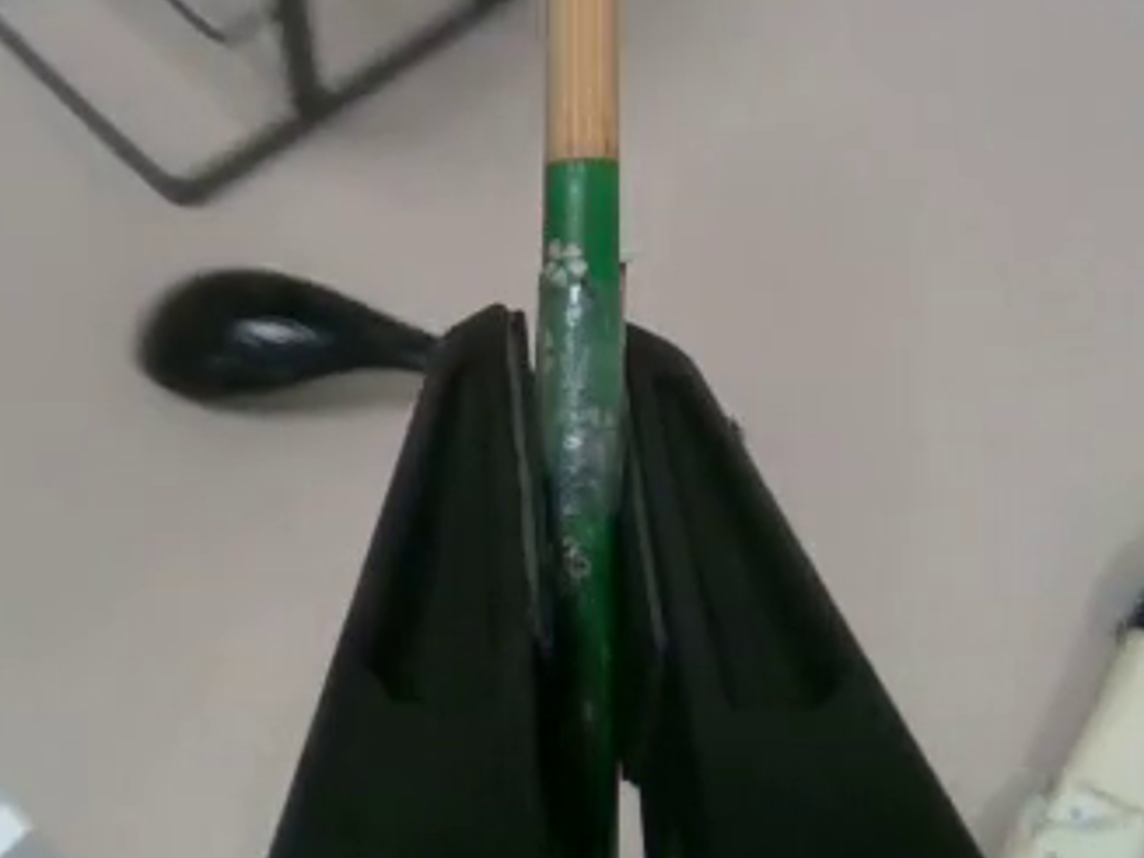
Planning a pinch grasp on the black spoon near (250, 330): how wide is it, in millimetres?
Approx. 30 mm.
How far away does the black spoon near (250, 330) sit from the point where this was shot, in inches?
Approx. 12.2 in.
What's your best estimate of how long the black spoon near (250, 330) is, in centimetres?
Approx. 6.7 cm.
